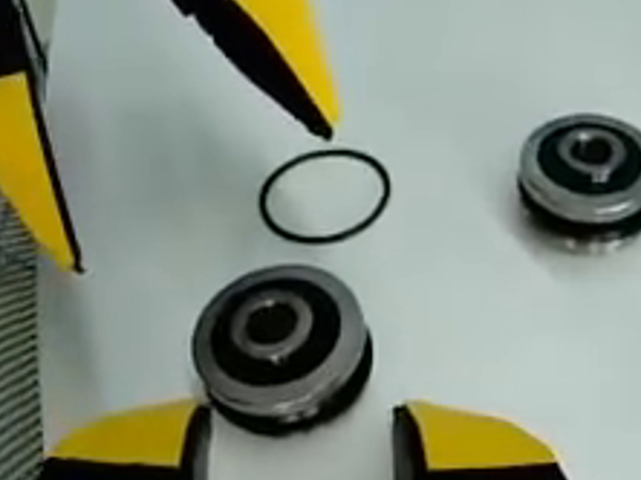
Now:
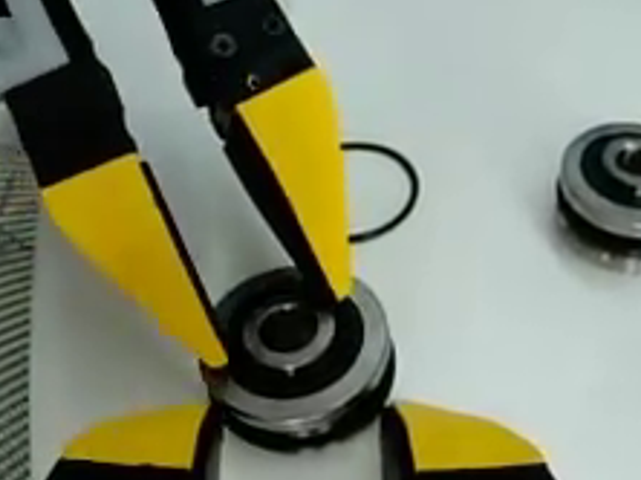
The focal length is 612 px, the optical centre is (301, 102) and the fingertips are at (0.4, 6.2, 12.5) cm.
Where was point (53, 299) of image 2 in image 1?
[50, 310]
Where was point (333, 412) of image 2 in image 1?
[317, 395]
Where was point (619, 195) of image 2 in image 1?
[576, 183]
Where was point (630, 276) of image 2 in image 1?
[594, 259]
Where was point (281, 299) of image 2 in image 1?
[263, 295]
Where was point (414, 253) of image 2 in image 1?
[386, 248]
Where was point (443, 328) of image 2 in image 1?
[417, 318]
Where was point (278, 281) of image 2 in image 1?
[261, 280]
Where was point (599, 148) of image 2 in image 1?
[555, 141]
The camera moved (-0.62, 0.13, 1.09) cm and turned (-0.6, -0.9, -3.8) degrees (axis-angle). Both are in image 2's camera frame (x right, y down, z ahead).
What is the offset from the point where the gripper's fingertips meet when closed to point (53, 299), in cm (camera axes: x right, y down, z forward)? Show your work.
Same point in image 1: (50, 310)
Lens distortion: too large to triangulate
Estimated depth ≈ 16.6 cm
Right of the camera ≈ -7.4 cm
Down from the camera ≈ 5.9 cm
Offset = (right, down, depth) - fingertips = (-7.4, 5.9, 16.6) - (0.4, 6.2, 12.5) = (-7.8, -0.3, 4.1) cm
Would closing now pinch that exact spot? no
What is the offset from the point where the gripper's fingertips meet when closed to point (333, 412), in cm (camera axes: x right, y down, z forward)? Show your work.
Same point in image 1: (317, 395)
Lens distortion: too large to triangulate
Estimated depth ≈ 11.0 cm
Right of the camera ≈ 0.6 cm
Down from the camera ≈ 6.1 cm
Offset = (right, down, depth) - fingertips = (0.6, 6.1, 11.0) - (0.4, 6.2, 12.5) = (0.2, -0.1, -1.5) cm
Would closing now pinch that exact spot? yes
